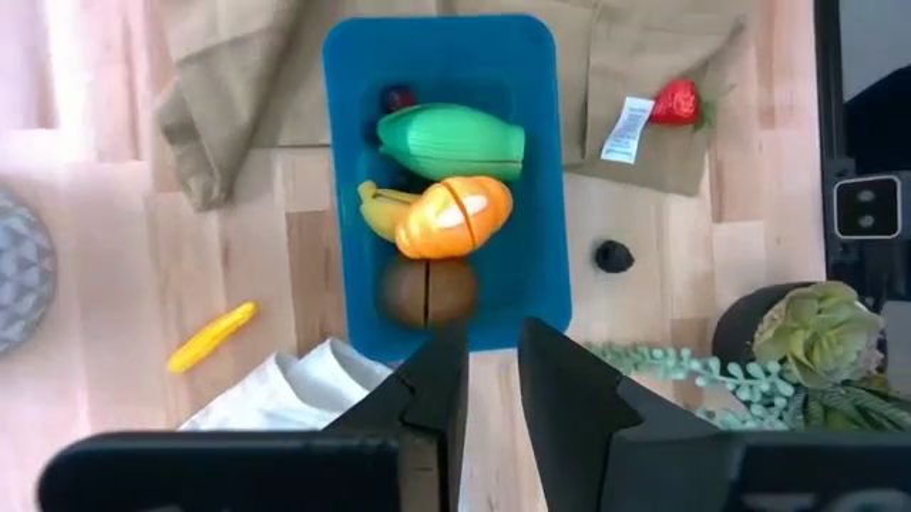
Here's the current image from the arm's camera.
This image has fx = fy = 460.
1. Moving the tan cloth located at (245, 94) away from the photo's centre by pulling: which side is the puller on, left or right?
left
2. To approach the banana from its side facing toward the gripper, should you come in from the left or right, in the camera's view?
right
